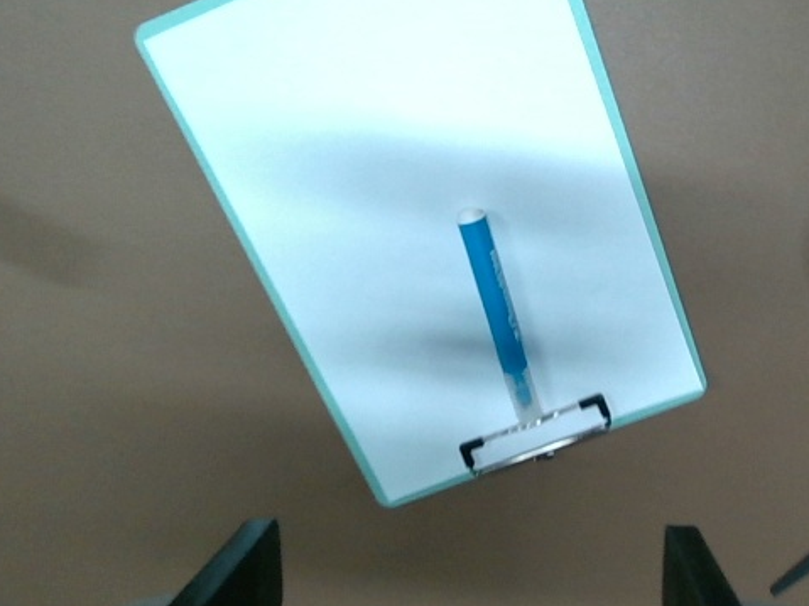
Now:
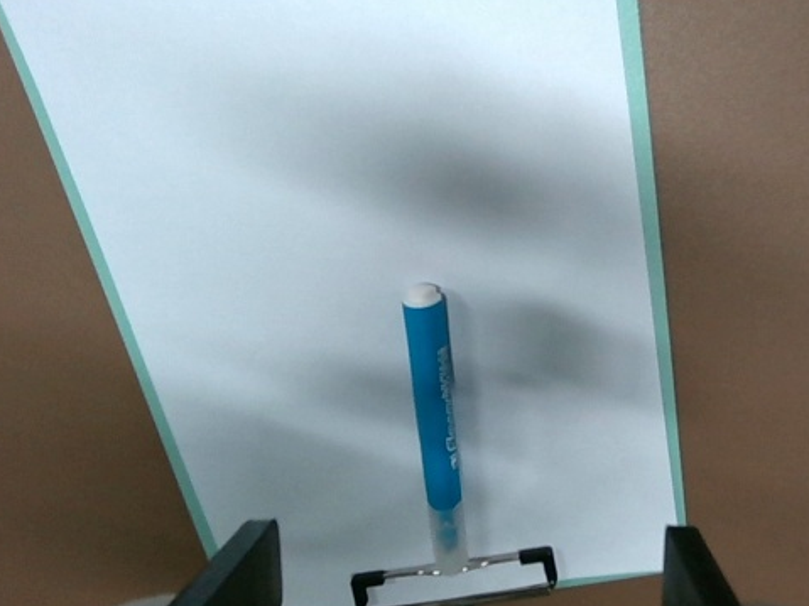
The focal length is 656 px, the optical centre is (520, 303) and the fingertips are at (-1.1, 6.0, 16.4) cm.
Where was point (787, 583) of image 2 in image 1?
[786, 392]
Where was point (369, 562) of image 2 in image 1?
[470, 433]
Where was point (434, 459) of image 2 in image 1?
[501, 333]
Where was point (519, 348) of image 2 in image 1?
[546, 242]
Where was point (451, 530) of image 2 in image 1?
[525, 389]
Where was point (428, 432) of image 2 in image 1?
[494, 315]
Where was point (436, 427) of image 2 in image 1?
[499, 308]
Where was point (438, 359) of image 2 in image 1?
[491, 259]
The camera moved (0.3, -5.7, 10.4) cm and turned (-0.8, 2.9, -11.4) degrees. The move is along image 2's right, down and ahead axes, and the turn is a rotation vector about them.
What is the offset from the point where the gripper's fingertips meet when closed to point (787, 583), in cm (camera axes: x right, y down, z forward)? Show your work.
Same point in image 1: (786, 392)
Lens distortion: small
Without the rotation = (786, 392) rotated by (0.8, -2.9, 11.4) degrees = (726, 428)
Disparity in y = 428 - 583 = -155 px
Pixels from centre = 428 - 303 = 125 px
Depth = (focal length * move down - pixels from centre * move ahead) / disparity = (656 * (-5.7) - 125 * 10.4) / (-155) = (-3739.2 - 1300) / (-155) = -5039.2 / (-155) = 32.5 cm
Right of the camera ≈ 13.4 cm
Down from the camera ≈ 14.0 cm
From the fingertips = (right, down, depth) - fingertips = (13.4, 14.0, 32.5) - (-1.1, 6.0, 16.4) = (14.5, 8.0, 16.1) cm
Between the fingers? no
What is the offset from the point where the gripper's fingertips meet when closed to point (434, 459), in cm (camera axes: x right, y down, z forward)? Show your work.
Same point in image 1: (501, 333)
Lens distortion: small
Without the rotation = (501, 333) rotated by (0.8, -2.9, 11.4) degrees = (463, 316)
Disparity in y = 316 - 459 = -143 px
Pixels from centre = 316 - 303 = 13 px
Depth = (focal length * move down - pixels from centre * move ahead) / disparity = (656 * (-5.7) - 13 * 10.4) / (-143) = (-3739.2 - 135.2) / (-143) = -3874.4 / (-143) = 27.1 cm
Right of the camera = (x - centre x) * depth / focal length = (434 - 520) * 27.1 / 656 = -3.6 cm
Down from the camera = (y - centre y) * depth / focal length = (459 - 303) * 27.1 / 656 = 6.4 cm
From the fingertips = (right, down, depth) - fingertips = (-3.6, 6.4, 27.1) - (-1.1, 6.0, 16.4) = (-2.5, 0.4, 10.7) cm
Between the fingers? no
